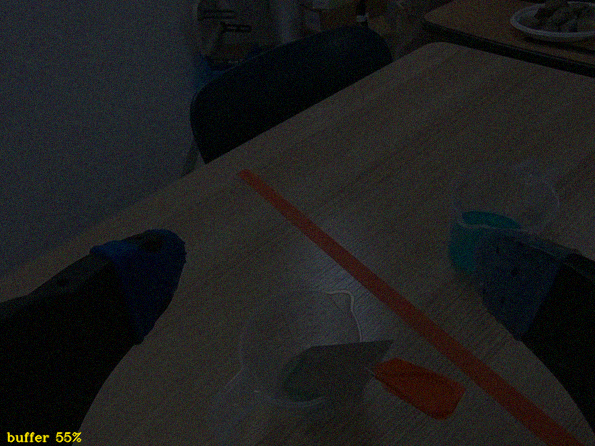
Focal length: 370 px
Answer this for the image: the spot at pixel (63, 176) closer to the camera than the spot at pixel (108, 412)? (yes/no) no
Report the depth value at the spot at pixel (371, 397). 32.3 cm
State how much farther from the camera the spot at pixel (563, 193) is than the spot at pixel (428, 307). 6.7 cm
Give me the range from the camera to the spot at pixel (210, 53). 217.7 cm
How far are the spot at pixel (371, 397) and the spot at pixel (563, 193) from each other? 34.0 cm
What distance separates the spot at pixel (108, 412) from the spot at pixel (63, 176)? 78.0 cm
